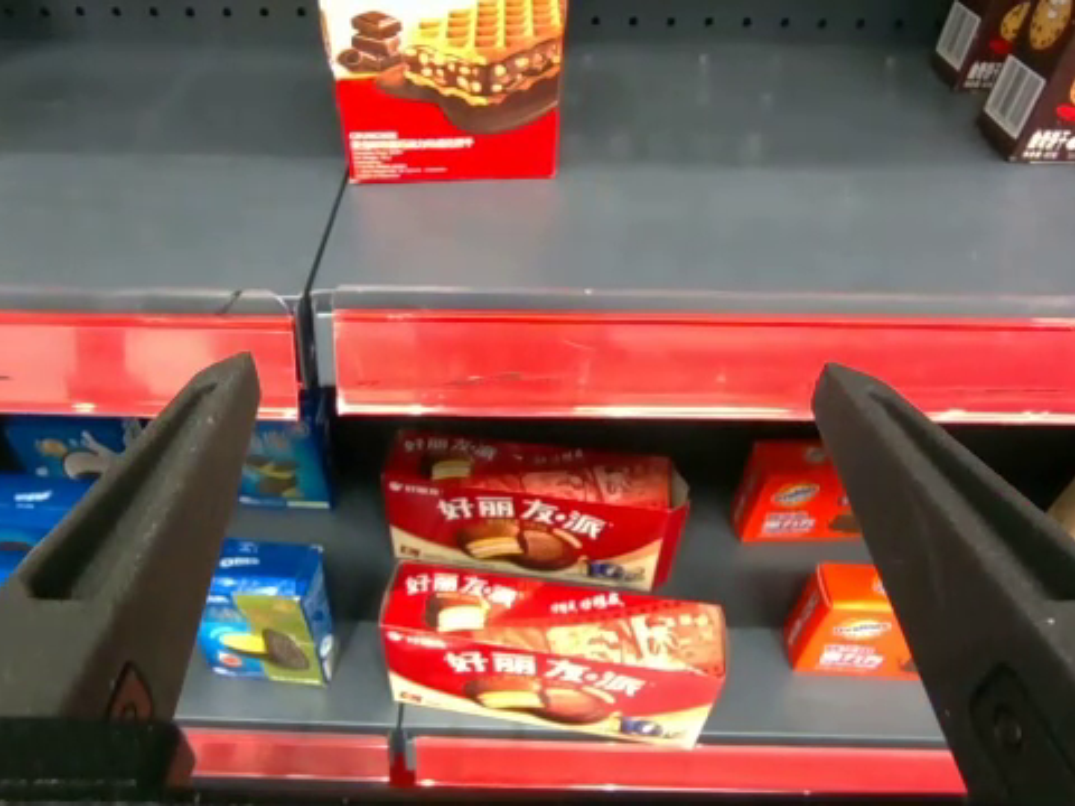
Taking its longest dimension, the wafer box located at column 525, row 650 measures about 231mm.
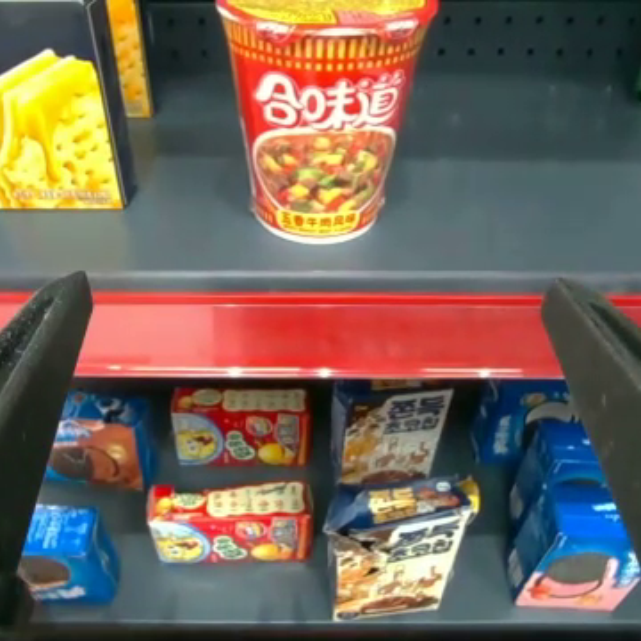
Taking its longest dimension, the glossy cracker box located at column 237, row 426 measures about 148mm.
